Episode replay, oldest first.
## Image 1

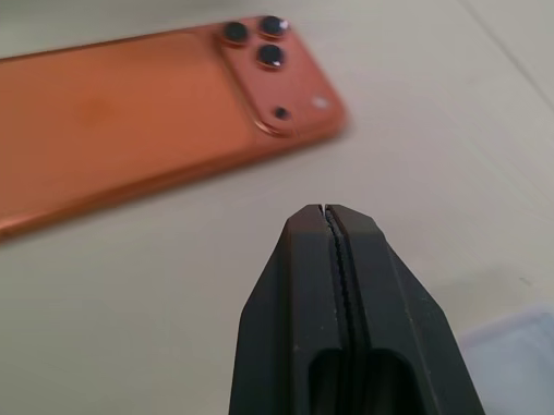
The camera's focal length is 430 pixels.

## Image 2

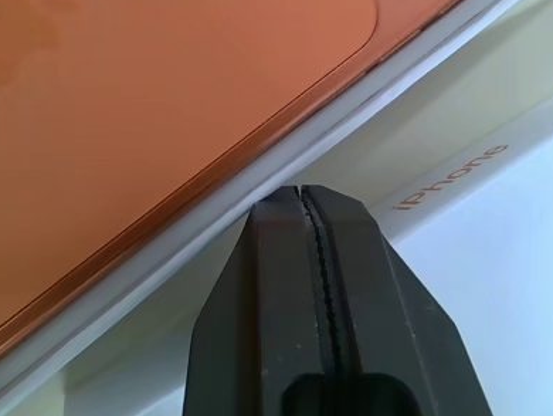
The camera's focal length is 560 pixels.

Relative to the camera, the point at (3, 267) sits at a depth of 8 cm.
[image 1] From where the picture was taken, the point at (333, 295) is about 7 cm away.
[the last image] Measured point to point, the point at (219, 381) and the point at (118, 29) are 5 cm apart.
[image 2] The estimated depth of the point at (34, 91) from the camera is 8 cm.
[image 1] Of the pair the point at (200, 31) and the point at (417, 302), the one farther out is the point at (200, 31).
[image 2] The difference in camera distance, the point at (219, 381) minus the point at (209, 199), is -3 cm.
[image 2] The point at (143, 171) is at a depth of 9 cm.
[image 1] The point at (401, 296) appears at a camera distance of 7 cm.
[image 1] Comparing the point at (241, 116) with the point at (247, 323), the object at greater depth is the point at (241, 116).
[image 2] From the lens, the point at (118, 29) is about 8 cm away.
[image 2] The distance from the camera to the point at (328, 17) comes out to 9 cm.
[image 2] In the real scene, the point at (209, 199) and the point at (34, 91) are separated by 3 cm, point to point.
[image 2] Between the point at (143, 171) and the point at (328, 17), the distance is 4 cm.
